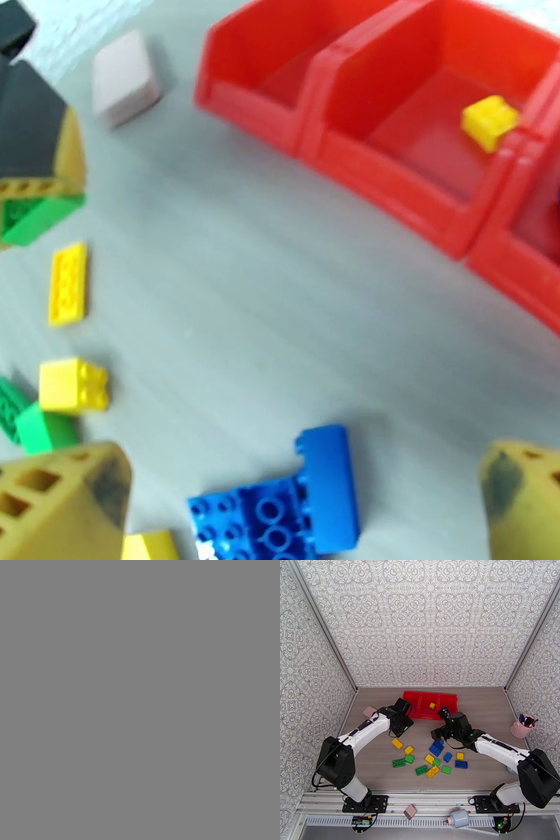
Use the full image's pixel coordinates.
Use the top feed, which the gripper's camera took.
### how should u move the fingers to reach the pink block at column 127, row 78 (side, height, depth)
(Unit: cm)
19.0 cm left, 10.4 cm up and 34.0 cm forward to get there.

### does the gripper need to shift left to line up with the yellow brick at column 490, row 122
No.

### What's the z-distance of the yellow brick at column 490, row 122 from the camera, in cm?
Somewhere near 24.4 cm.

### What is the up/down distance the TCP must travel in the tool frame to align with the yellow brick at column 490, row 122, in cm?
Move 6.6 cm up.

